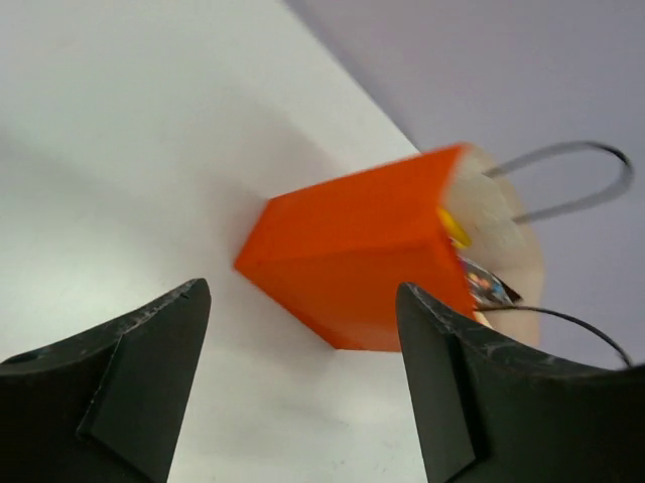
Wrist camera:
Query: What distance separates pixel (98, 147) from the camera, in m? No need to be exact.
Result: 0.37 meters.
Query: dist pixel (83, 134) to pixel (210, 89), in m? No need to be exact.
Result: 0.16 meters.
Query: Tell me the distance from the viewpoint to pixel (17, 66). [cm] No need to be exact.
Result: 34 centimeters.
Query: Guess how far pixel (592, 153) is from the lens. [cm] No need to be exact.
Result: 73 centimeters.
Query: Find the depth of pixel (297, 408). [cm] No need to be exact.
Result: 50 centimeters.
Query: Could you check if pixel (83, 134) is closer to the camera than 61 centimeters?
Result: Yes.
